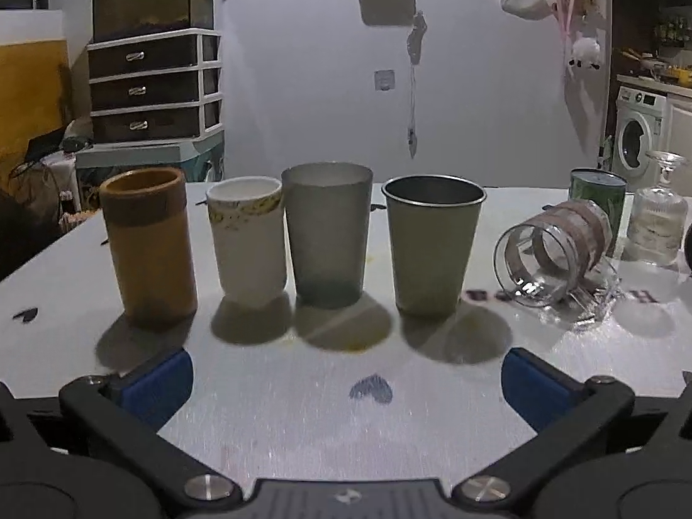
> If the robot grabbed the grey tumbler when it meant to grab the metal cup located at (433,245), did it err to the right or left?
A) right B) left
B) left
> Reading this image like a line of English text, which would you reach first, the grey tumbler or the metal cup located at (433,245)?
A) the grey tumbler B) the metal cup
A) the grey tumbler
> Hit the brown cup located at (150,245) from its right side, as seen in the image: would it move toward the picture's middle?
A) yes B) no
B) no
